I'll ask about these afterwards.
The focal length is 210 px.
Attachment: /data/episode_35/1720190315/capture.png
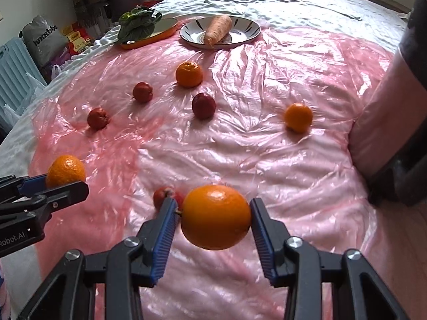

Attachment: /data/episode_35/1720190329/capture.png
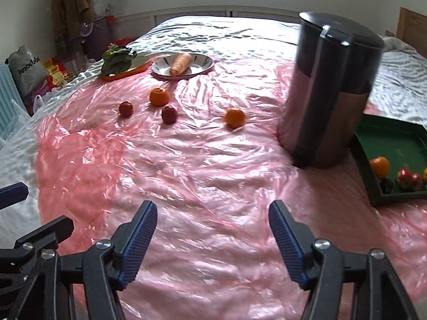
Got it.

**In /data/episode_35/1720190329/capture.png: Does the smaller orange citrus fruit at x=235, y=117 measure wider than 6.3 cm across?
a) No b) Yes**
a

